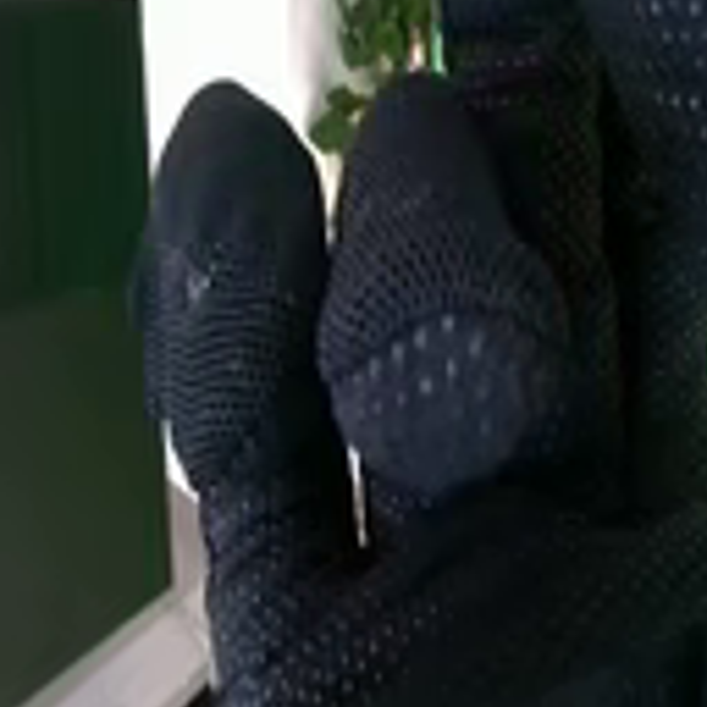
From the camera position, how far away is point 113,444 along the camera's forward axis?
661mm

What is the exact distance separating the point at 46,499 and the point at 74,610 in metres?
0.071

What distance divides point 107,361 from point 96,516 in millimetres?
85

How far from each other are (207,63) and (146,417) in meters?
2.760

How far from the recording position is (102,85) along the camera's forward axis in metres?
0.612

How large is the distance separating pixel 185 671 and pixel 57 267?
291.5cm

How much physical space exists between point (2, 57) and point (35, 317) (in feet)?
0.408

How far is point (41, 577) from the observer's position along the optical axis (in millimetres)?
618

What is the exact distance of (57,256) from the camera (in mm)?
599

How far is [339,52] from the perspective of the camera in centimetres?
317.7

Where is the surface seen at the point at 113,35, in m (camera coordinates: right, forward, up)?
(-0.220, 0.615, 0.168)

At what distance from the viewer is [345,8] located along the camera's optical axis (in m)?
3.038

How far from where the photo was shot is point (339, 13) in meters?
3.118

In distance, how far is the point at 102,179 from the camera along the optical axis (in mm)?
621

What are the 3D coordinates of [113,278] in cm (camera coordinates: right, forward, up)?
(-22.5, 64.1, 4.2)

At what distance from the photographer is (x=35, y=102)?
22.49 inches

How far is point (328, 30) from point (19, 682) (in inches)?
106.86

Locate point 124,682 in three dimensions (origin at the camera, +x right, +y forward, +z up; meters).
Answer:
(-1.071, 3.268, -0.878)
